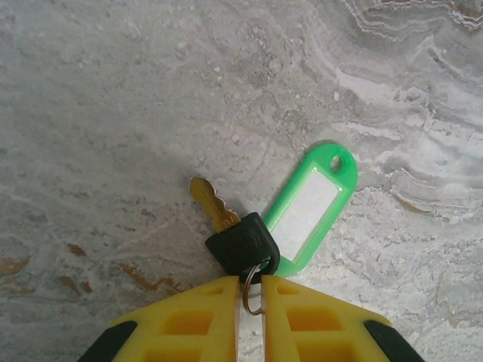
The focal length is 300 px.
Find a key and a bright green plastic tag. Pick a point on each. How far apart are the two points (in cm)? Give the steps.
Key: at (242, 244), depth ≈ 8.8 cm
Bright green plastic tag: at (303, 215), depth ≈ 9.9 cm
Gap across the image ≈ 2.1 cm
Depth gap = 9.9 - 8.8 = 1.1 cm
Distance = sqrt(gap across the image^2 + depth gap^2) = sqrt(2.1^2 + 1.1^2) = 2.4 cm
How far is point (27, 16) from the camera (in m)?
0.062
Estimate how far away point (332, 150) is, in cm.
9.9
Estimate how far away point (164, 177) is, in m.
0.080
